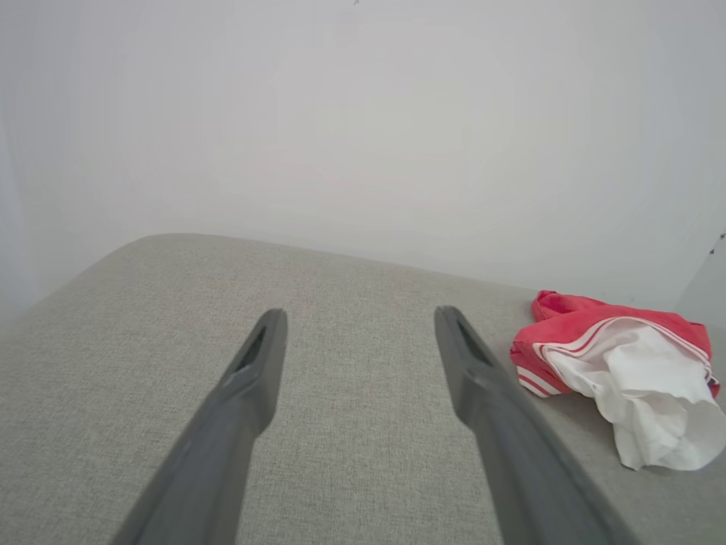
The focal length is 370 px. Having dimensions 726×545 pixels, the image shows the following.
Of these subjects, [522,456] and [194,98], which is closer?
[522,456]

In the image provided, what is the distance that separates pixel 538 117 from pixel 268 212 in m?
0.488

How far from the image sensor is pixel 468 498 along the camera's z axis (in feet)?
0.802

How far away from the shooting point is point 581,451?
0.921ft

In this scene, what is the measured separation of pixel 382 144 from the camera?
616 mm

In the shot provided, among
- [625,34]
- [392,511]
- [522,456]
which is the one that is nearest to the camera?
[522,456]

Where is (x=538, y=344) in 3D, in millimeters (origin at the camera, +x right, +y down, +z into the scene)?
(149, 61, 318)

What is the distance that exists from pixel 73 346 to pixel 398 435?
27.3 cm

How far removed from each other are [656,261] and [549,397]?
61.7 cm

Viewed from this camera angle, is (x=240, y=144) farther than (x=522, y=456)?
Yes

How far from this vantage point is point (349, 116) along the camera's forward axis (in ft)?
1.946

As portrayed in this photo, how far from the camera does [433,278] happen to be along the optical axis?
48.6 centimetres

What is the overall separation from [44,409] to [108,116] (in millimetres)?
526

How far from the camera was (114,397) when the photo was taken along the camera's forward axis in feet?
0.879

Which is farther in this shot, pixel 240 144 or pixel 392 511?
pixel 240 144

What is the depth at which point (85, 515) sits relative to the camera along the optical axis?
0.205m

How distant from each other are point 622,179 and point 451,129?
0.333m

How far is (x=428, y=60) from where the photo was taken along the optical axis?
0.555 m

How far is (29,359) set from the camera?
0.286m

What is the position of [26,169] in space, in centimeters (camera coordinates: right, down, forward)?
(-59.5, -18.1, 63.1)

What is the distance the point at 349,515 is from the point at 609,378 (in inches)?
8.56

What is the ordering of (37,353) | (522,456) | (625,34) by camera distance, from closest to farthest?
(522,456) < (37,353) < (625,34)

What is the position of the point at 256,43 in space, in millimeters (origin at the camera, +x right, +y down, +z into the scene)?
(-159, -342, 540)
